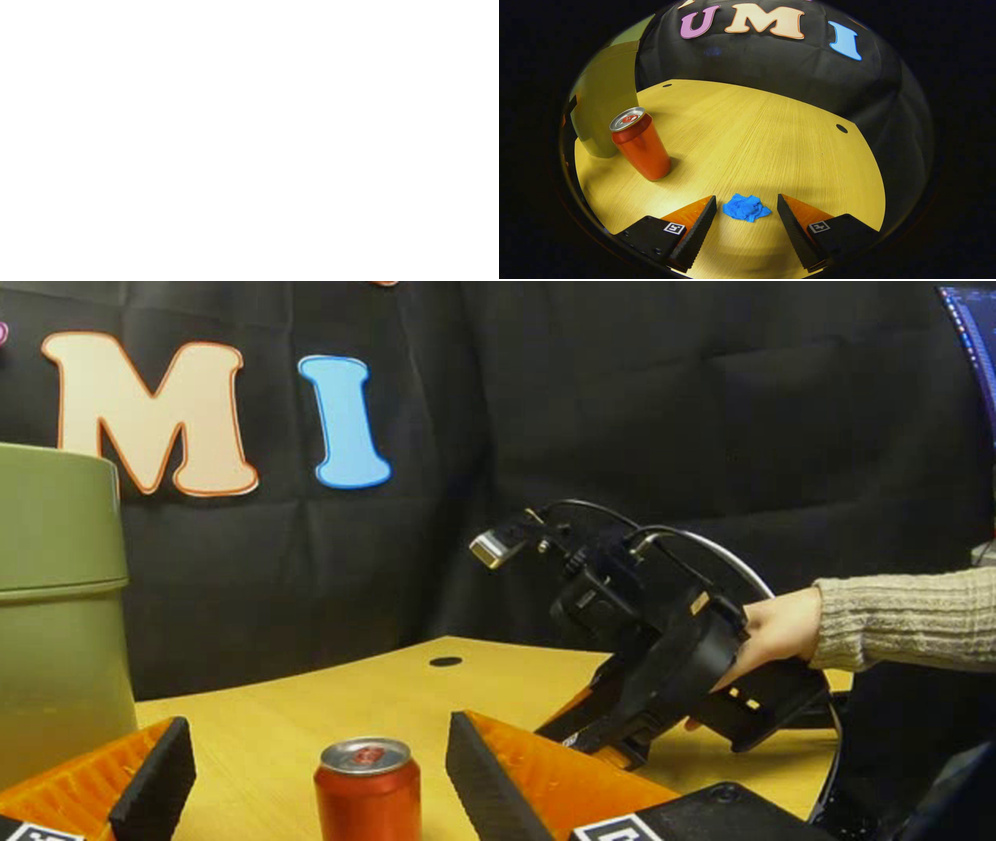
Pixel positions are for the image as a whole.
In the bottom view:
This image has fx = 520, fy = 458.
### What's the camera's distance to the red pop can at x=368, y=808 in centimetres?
About 23.9 cm from the camera.

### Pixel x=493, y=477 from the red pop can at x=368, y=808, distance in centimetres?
Straight line: 92.3 cm.

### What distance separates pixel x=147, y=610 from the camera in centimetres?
Close to 58.0 cm.

